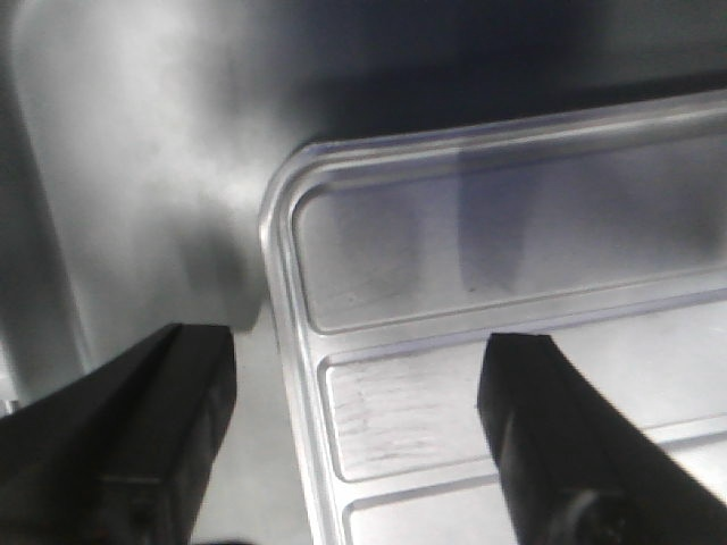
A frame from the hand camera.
Measure the straight-line distance from the silver tray at <478, 239> to point <552, 319>. (in inches)
1.2 inches
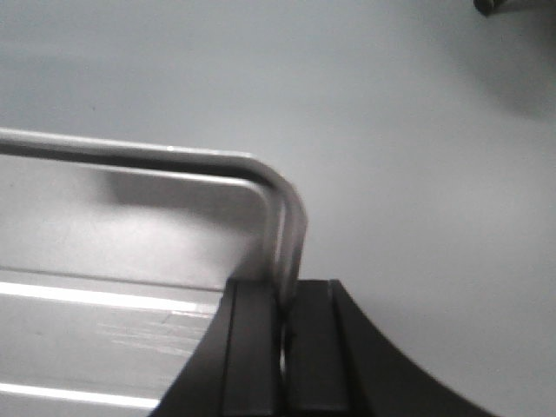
Measure the straight-line distance from point <25, 187> to point <333, 349>. (in inches)
3.8 inches
